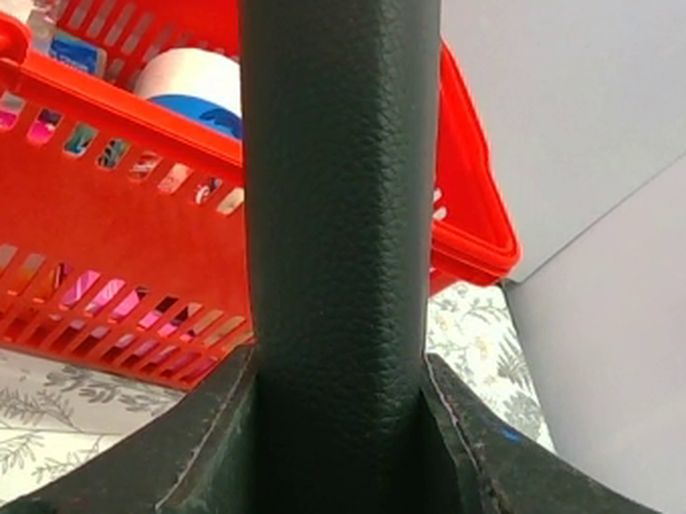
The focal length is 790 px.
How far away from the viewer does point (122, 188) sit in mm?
372

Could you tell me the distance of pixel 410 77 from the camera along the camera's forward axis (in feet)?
0.377

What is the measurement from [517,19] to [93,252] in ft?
1.492

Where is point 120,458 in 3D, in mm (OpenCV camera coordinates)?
(-26, 23, 91)

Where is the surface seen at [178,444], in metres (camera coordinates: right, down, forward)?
(-0.020, 0.023, 0.095)

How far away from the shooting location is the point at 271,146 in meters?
0.118

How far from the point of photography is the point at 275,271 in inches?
4.74

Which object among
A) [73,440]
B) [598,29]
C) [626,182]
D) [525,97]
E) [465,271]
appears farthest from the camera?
[626,182]

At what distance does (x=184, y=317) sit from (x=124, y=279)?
0.191 feet

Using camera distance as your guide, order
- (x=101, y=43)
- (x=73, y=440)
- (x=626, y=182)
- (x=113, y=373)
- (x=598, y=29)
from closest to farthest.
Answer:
1. (x=73, y=440)
2. (x=113, y=373)
3. (x=101, y=43)
4. (x=598, y=29)
5. (x=626, y=182)

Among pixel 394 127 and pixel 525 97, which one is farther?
pixel 525 97

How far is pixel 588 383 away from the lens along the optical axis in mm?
852

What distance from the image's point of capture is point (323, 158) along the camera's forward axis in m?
0.114

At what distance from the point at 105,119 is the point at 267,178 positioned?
229 mm

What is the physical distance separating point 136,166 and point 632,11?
0.523 m

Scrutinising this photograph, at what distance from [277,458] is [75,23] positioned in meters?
0.554

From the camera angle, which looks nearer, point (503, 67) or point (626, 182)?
point (503, 67)

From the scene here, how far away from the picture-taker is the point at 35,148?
34.7 cm

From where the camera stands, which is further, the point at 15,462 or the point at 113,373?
the point at 113,373

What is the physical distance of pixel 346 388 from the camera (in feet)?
0.388

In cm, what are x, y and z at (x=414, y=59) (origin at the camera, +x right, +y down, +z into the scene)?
(1.0, -2.9, 11.5)

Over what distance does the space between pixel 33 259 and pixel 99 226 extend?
51 millimetres

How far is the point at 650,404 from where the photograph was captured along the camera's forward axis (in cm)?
78.5
